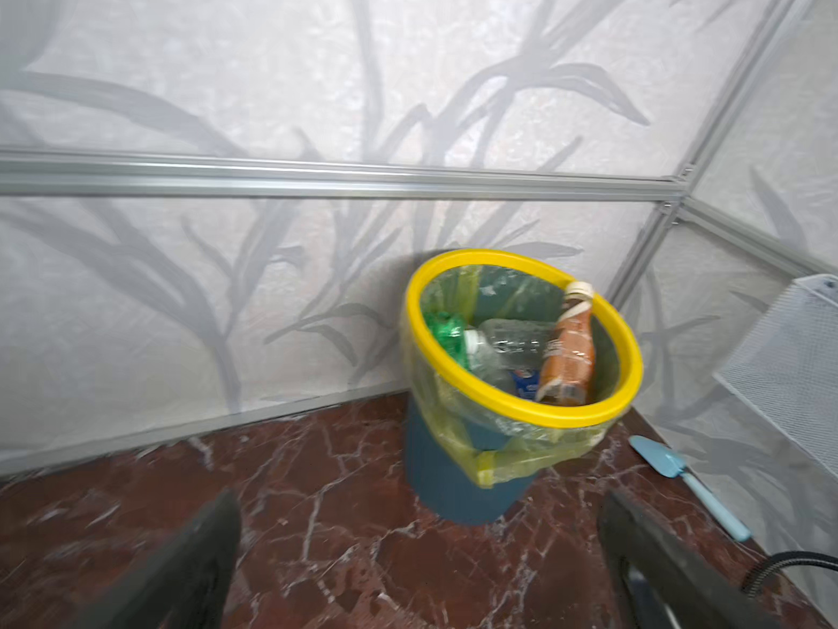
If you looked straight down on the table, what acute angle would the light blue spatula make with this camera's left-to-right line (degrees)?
51°
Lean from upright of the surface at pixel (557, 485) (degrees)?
90°
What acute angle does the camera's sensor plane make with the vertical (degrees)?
38°
